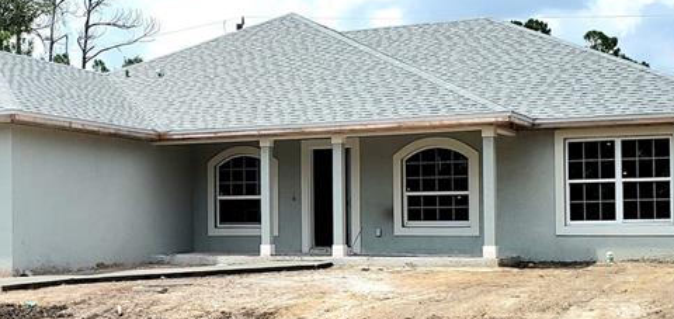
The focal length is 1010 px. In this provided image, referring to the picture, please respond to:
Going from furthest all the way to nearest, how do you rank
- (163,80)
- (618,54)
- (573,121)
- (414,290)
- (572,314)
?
(618,54), (163,80), (573,121), (414,290), (572,314)

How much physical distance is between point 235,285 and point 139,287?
138 centimetres

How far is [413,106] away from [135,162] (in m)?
5.19

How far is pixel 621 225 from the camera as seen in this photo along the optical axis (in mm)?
17633

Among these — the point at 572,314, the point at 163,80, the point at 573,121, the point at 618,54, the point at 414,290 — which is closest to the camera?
the point at 572,314

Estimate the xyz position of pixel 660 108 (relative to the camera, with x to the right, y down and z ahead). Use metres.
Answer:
(5.30, -0.82, 17.26)

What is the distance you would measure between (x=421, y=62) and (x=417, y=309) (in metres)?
10.1

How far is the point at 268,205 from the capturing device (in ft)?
60.5

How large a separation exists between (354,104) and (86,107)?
15.9 feet

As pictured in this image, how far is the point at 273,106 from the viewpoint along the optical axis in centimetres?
1897

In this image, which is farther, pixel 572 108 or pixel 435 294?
pixel 572 108

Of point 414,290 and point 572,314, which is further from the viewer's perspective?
point 414,290

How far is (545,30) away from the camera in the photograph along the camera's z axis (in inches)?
1509

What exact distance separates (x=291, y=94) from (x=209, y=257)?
356 centimetres

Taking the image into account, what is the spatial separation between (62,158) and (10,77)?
2.30 meters

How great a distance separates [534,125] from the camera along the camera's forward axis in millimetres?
17727

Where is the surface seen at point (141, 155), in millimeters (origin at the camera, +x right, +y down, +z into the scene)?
(-3677, -83, 18640)

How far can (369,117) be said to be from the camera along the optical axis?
1743 cm

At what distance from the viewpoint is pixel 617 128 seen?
58.1ft

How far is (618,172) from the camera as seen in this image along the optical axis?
17.7 meters

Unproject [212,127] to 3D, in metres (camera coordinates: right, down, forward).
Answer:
(-2.31, -0.60, 18.53)

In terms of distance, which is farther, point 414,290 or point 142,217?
point 142,217

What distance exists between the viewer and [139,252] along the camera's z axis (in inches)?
720
